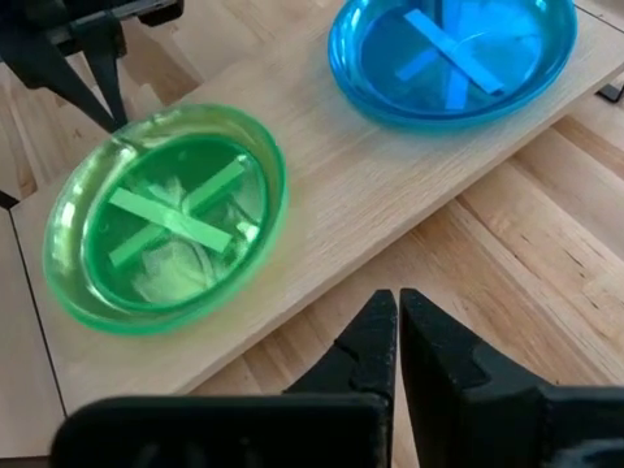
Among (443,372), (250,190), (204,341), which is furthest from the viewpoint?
(250,190)

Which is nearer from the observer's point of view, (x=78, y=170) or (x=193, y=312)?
(x=193, y=312)

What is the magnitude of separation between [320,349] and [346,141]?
0.432 ft

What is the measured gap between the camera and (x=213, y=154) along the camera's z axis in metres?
0.29

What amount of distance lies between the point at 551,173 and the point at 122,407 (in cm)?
29.5

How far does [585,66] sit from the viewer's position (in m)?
0.24

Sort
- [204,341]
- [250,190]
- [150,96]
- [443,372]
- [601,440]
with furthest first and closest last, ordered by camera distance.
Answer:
[150,96] → [250,190] → [204,341] → [443,372] → [601,440]

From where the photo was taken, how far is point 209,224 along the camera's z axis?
26.9 centimetres

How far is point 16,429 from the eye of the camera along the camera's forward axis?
291mm

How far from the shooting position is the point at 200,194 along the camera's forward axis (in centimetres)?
28.0

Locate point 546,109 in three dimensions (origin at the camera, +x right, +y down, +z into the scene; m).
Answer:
(0.140, -0.075, 0.240)

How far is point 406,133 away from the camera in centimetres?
26.1

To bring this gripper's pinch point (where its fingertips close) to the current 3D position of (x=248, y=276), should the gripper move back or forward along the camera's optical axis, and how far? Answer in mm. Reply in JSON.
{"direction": "forward", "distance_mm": 140}

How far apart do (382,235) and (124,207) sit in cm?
17.2

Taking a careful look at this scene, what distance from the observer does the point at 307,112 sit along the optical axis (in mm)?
292

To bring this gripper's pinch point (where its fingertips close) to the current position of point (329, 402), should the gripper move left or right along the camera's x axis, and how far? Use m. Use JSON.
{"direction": "left", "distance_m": 0.021}

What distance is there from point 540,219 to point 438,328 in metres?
0.22

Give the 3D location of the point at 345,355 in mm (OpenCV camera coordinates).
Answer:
(6, 20, 69)

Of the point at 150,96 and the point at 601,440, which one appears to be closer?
the point at 601,440

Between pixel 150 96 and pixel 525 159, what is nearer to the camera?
pixel 525 159

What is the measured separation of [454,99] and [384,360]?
230 mm

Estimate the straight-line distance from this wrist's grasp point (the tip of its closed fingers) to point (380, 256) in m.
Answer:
0.17

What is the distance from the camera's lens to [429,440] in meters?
0.07

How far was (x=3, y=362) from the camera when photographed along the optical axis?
320 millimetres

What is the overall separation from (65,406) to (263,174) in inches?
6.65

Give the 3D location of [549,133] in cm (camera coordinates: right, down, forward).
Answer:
(16.7, -7.1, 28.1)

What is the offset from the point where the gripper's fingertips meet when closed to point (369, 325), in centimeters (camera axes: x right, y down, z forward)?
(-1.1, -0.1, -2.6)
